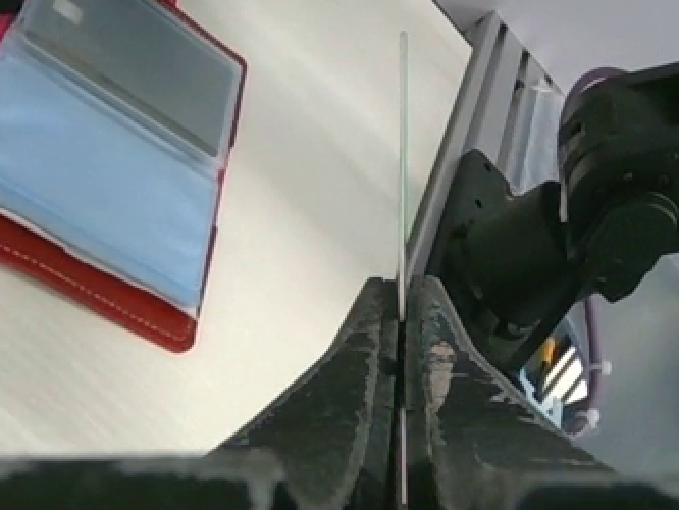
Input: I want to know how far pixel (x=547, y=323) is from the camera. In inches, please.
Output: About 17.7 in from the camera.
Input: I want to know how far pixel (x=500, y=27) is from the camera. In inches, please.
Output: About 27.1 in from the camera.
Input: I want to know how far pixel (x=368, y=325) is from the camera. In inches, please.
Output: About 4.7 in from the camera.
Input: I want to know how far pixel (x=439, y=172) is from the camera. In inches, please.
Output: About 20.0 in from the camera.
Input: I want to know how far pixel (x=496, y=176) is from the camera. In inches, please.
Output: About 21.2 in from the camera.
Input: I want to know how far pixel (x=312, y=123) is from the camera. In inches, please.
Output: About 17.3 in from the camera.
